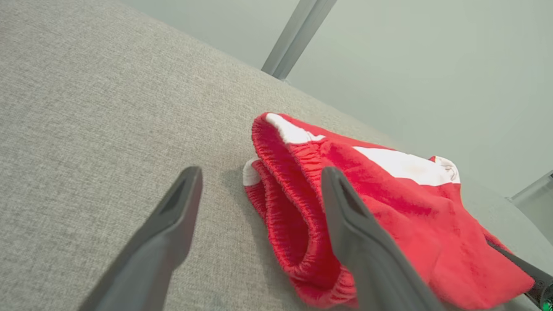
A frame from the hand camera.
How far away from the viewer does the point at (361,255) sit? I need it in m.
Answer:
About 0.076 m from the camera.
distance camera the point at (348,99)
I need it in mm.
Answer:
Depth: 794 mm.
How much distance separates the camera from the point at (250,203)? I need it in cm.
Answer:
Looks like 19.7 cm.
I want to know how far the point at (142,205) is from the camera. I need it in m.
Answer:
It's roughly 0.155 m from the lens.
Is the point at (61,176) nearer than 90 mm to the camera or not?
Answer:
No.
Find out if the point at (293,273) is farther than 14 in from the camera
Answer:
No.
